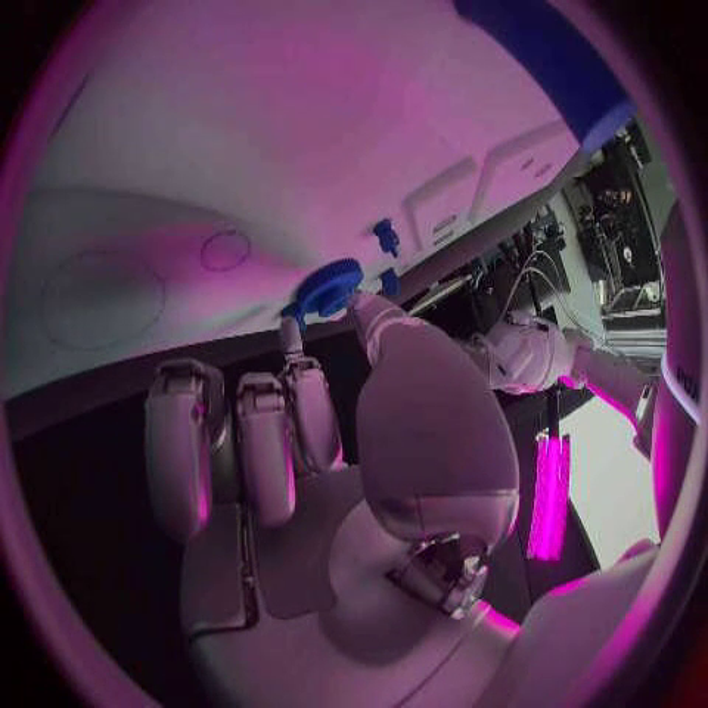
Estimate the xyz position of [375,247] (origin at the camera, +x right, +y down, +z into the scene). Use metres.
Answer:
(0.022, -0.072, 0.159)

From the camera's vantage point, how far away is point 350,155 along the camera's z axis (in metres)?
0.06

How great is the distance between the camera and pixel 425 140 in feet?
0.22

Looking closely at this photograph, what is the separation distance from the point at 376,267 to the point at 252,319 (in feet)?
0.43

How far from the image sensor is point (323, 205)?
0.09 m

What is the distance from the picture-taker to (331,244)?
12.2 centimetres

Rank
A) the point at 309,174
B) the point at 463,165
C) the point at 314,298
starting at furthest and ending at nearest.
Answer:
the point at 314,298
the point at 463,165
the point at 309,174

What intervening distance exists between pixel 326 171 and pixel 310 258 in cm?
6.1

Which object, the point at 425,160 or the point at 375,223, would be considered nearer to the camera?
the point at 425,160

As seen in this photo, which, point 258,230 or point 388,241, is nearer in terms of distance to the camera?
point 258,230

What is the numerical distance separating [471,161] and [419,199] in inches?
1.63

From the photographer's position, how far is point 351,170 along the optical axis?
0.231 feet

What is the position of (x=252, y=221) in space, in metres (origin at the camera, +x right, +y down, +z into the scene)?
(-0.041, -0.045, 0.072)

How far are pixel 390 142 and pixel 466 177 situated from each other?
7.2 cm

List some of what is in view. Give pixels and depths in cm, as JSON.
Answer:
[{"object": "blue gear", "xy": [329, 285], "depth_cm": 14.7}]

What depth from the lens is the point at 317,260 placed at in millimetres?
132

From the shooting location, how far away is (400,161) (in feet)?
0.25

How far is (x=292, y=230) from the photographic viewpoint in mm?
91
